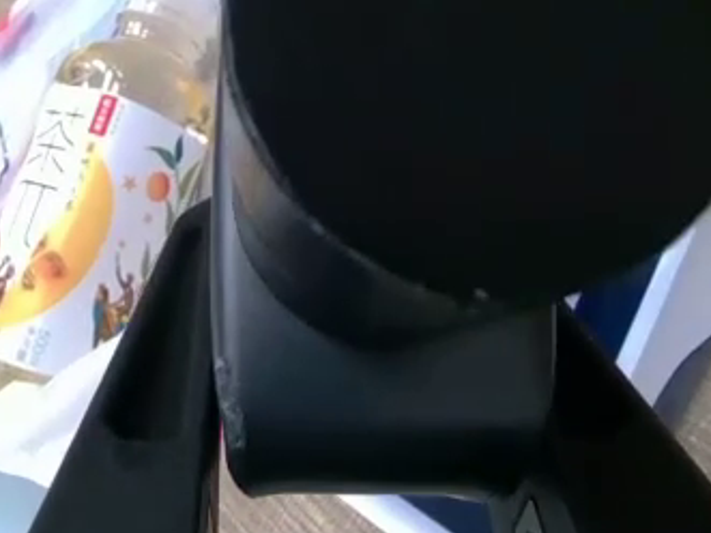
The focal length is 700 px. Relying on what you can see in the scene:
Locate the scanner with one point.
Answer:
(694, 293)

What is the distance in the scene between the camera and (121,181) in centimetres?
25.5

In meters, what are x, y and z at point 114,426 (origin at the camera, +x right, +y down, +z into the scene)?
(-0.029, 0.019, 0.082)

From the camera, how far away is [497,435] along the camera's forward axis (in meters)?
0.075

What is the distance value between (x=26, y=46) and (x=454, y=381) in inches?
12.11

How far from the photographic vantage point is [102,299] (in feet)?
0.833

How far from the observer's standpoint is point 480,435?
0.246 feet

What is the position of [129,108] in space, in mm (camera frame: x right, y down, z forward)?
(-86, -60, 257)

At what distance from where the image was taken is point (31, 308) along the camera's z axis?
24.3 cm

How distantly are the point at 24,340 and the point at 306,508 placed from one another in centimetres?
11.6

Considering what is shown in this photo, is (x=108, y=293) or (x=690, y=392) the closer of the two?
(x=690, y=392)

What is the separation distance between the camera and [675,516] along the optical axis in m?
0.079

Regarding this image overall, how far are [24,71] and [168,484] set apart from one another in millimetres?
289

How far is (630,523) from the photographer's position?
0.255 ft

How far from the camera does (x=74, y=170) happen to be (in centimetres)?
25.0
